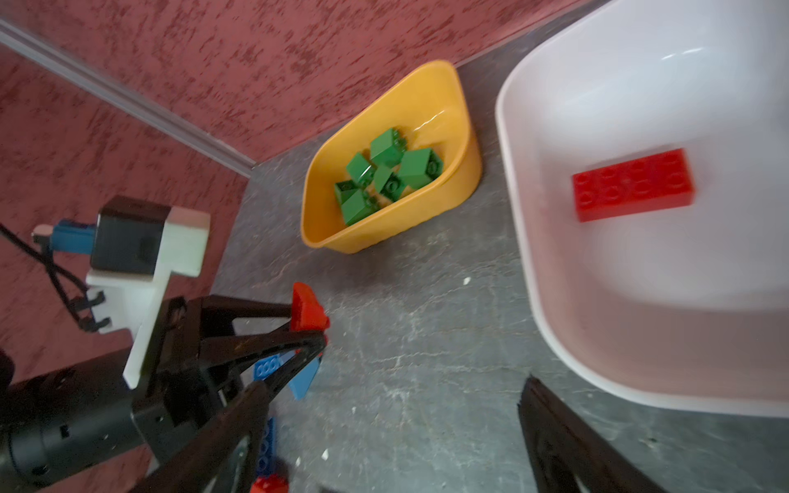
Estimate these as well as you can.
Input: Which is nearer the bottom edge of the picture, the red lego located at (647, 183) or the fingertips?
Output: the fingertips
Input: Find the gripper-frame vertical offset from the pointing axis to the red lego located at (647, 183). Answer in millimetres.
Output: up by 35 millimetres
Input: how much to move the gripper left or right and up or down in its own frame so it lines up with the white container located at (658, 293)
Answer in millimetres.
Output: right by 178 millimetres, down by 24 millimetres
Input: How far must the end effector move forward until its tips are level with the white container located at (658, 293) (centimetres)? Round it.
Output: 8 centimetres
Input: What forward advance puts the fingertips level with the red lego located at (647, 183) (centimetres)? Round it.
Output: 12 centimetres
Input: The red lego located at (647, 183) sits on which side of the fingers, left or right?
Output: right
